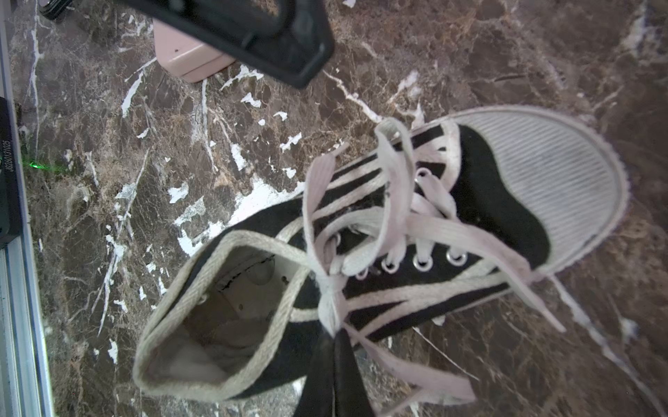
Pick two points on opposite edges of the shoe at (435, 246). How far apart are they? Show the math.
True size ≈ 19.0 cm
Opposite edges: (241, 397), (588, 128)
Size in the image = √((588 − 241)² + (397 − 128)²) = 439 px
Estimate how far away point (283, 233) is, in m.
0.104
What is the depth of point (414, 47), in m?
0.170
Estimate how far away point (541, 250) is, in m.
0.102
